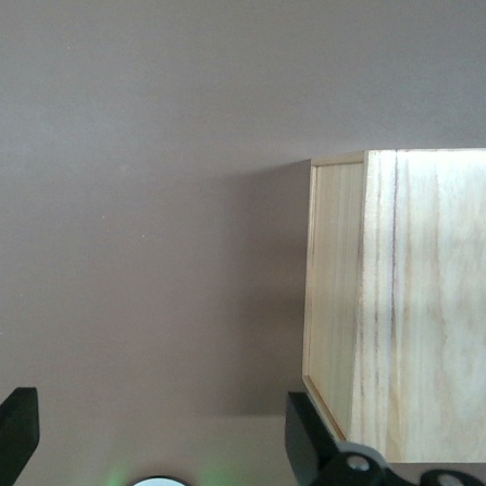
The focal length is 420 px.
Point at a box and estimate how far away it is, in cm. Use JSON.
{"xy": [425, 307], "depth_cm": 43.5}
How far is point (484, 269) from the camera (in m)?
0.43
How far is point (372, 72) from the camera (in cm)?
59.5
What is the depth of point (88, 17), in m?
0.59
